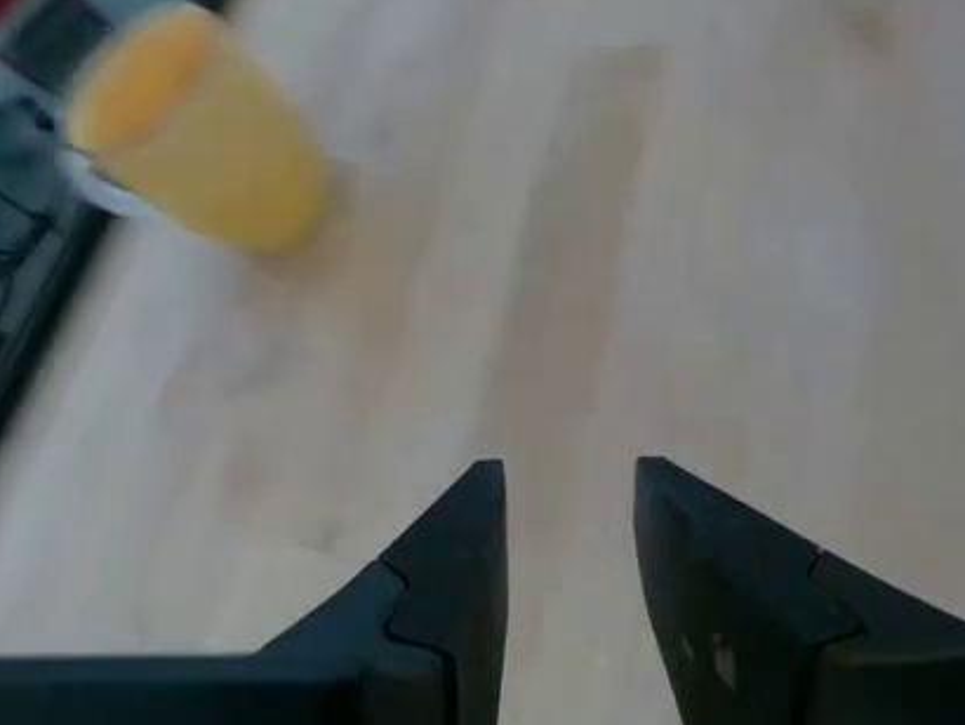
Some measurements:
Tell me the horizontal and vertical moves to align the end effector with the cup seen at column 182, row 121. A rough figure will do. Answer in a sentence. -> Move 14 cm left and 4 cm up.
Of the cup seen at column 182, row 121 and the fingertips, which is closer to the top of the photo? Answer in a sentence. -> The cup seen at column 182, row 121 is closer to the top edge than the fingertips.
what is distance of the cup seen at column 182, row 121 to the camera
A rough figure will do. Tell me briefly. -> 32 cm.
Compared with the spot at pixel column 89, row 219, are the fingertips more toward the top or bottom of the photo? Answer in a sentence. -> The fingertips are nearer the bottom of the photo than the spot at pixel column 89, row 219.
